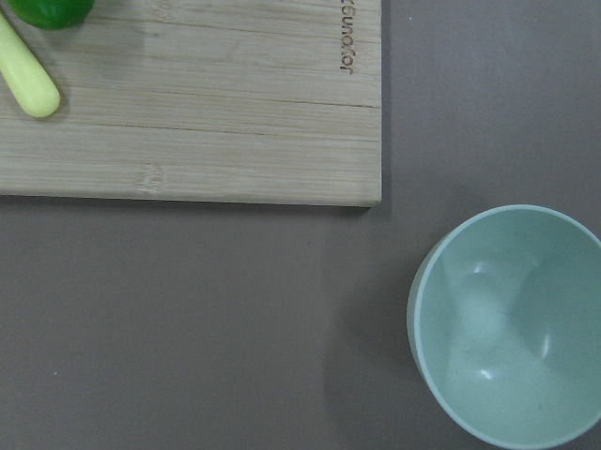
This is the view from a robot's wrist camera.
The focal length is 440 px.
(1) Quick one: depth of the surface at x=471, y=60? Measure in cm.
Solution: 31.6
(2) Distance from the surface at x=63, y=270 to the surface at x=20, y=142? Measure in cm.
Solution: 7.8
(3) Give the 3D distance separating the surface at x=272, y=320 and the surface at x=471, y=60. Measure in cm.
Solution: 23.3
